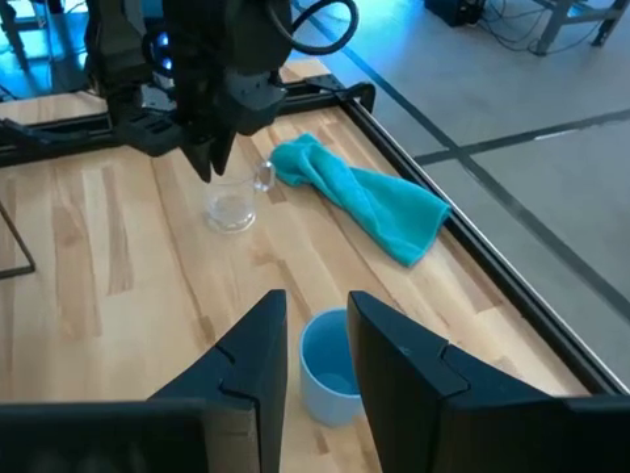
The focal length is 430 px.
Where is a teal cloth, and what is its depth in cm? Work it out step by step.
Location: (398, 210)
Opposite edges: (287, 142), (433, 240)
Size in pixels = √((433 - 287)² + (240 - 142)²) = 176 px
Real size ≈ 25.8 cm
Depth = focal length · real size / size in pixels = 430 · 25.8 / 176 = 63.0 cm
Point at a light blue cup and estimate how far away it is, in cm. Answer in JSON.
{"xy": [331, 369], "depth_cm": 42.0}
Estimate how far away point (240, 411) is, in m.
0.041
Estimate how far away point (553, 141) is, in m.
2.206
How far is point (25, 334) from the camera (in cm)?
44.6
